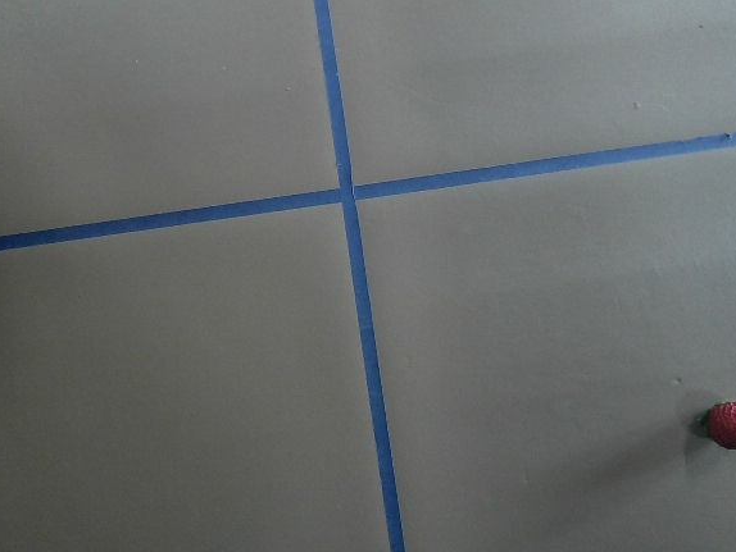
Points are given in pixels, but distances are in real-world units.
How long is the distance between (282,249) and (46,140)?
182 millimetres

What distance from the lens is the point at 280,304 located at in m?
0.409

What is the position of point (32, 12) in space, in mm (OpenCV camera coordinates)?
(-235, -185, 410)

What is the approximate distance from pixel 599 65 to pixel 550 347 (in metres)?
0.197

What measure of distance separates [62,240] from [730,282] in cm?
46.0

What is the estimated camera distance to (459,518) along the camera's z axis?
0.409 meters

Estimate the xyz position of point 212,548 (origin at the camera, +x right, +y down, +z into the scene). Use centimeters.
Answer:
(-10.6, 18.7, 40.7)

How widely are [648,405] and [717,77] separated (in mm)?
230

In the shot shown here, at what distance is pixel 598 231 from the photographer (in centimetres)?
41.1

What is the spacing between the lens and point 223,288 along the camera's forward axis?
0.409 meters

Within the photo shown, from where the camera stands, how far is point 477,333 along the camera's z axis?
0.410m

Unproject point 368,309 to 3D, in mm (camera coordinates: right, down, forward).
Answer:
(0, 23, 410)

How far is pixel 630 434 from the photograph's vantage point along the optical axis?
1.344 ft

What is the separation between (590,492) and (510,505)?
55 mm

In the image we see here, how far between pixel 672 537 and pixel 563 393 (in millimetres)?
122

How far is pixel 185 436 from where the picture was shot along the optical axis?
0.408 meters

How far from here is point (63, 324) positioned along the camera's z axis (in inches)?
16.07

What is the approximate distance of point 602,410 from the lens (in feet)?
1.344
